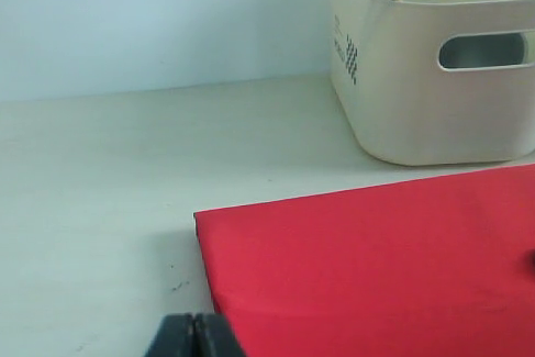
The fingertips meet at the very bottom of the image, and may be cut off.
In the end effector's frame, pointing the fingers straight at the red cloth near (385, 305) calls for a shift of 12 cm to the right and 10 cm down.
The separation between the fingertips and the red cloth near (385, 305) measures 24 cm.
